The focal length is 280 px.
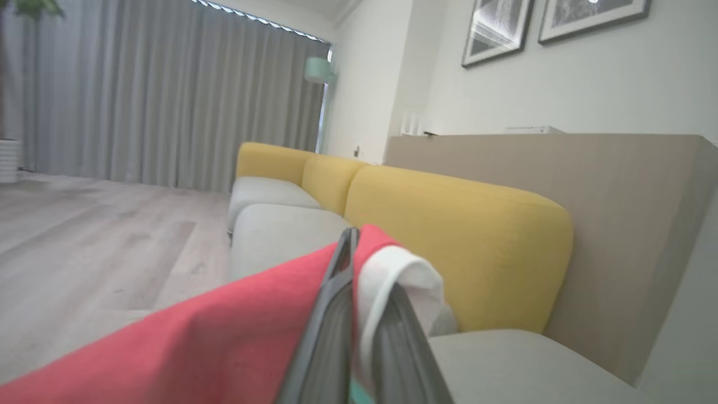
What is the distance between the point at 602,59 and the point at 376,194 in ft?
3.420

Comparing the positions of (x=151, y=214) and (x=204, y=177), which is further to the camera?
(x=204, y=177)

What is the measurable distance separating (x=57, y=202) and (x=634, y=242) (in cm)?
313.4

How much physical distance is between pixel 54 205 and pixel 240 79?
211.3 cm

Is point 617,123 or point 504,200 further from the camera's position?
point 617,123

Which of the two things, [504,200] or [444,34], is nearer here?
[504,200]

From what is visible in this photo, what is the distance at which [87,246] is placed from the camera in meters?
1.351

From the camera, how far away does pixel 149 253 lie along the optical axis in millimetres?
1408

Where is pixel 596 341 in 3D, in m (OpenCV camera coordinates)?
(0.655, 0.352, 0.729)

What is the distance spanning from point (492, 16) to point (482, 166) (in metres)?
0.960

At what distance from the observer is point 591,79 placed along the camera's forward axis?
103.2 centimetres

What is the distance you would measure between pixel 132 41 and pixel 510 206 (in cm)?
372.5

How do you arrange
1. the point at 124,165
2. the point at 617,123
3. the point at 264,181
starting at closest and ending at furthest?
1. the point at 617,123
2. the point at 264,181
3. the point at 124,165

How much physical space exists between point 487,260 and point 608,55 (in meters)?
0.972

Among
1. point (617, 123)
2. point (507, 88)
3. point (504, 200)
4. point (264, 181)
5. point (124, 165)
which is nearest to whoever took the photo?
point (504, 200)

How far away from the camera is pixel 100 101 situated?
2635 millimetres

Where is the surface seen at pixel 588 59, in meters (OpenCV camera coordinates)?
(0.912, -0.621, 1.046)

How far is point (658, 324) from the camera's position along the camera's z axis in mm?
737

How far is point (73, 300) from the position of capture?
3.106 ft

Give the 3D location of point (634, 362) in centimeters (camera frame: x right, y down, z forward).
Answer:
(77.1, 41.4, 72.5)

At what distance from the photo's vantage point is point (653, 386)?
0.755 metres

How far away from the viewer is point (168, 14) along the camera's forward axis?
2.697 m

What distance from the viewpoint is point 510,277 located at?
2.334ft
